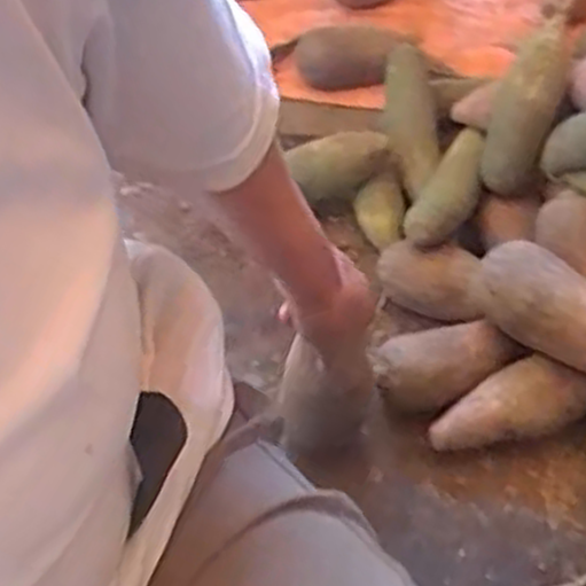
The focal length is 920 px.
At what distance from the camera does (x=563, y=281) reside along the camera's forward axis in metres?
0.76

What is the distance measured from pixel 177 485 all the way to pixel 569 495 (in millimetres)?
519

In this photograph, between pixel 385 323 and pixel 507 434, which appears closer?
pixel 507 434

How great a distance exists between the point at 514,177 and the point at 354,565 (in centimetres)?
62.4

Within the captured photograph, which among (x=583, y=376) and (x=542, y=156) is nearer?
(x=583, y=376)

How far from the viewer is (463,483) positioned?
2.651ft

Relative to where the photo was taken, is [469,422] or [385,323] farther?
[385,323]

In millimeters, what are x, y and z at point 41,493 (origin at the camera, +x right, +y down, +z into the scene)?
(-72, 58, 267)

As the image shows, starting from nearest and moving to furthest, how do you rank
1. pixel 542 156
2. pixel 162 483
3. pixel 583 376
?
pixel 162 483
pixel 583 376
pixel 542 156

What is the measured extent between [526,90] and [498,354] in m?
0.25

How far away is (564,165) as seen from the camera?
86.0 cm

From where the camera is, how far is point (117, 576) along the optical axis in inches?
14.24

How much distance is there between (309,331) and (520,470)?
27.7 centimetres

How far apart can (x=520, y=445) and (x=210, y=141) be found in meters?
0.55

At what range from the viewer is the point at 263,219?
1.766 ft

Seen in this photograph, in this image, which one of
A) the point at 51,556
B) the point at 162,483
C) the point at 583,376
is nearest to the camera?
the point at 51,556

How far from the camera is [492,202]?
0.90 metres

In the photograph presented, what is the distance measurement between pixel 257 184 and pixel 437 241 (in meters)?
0.41

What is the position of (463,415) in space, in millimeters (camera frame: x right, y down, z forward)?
(153, 110, 801)

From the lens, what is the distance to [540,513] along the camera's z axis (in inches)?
30.88

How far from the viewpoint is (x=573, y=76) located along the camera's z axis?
846 millimetres

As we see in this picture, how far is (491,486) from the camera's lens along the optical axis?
80.3 cm

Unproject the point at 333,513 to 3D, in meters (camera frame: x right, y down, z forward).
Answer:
(0.018, 0.097, 0.399)
